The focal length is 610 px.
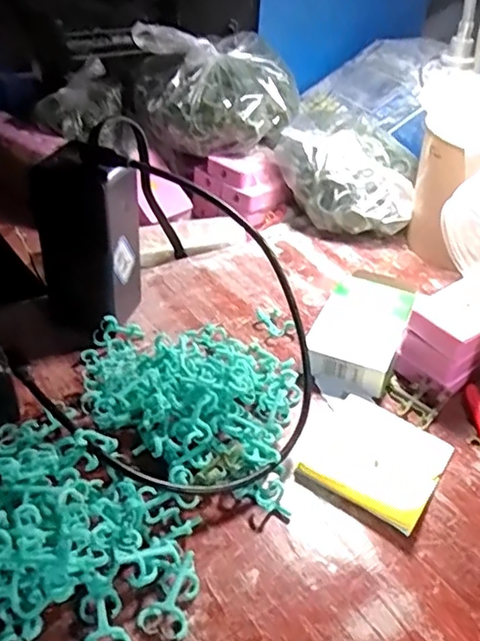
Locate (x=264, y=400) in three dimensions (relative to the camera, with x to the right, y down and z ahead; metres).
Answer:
(0.016, 0.052, 0.390)

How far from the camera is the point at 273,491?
1.161ft

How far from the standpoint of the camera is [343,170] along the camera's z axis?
555 millimetres

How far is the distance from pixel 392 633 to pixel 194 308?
10.83 inches

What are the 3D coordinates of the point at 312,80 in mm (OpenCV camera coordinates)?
(87, -287, 718)

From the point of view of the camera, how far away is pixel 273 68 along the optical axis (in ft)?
2.004

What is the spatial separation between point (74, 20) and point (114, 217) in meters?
0.446

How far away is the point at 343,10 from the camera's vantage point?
665mm

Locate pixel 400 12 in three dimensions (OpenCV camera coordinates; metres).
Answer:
(0.189, -0.362, 0.703)

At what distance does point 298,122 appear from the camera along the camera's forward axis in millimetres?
579

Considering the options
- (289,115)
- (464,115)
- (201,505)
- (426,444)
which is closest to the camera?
(201,505)

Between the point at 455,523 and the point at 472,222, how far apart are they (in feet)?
0.740

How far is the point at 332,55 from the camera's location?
0.707 metres

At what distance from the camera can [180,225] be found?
0.576 metres

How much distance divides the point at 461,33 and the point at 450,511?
515 mm

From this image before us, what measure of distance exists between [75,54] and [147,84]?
17.6cm

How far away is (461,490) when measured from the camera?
363 mm

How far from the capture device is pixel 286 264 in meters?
0.542

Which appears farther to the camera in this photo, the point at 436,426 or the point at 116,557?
the point at 436,426

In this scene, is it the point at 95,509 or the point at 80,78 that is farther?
the point at 80,78

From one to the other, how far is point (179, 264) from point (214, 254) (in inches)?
1.43

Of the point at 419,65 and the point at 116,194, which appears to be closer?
the point at 116,194

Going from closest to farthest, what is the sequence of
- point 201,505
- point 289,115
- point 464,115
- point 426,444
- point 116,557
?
point 116,557 → point 201,505 → point 426,444 → point 464,115 → point 289,115
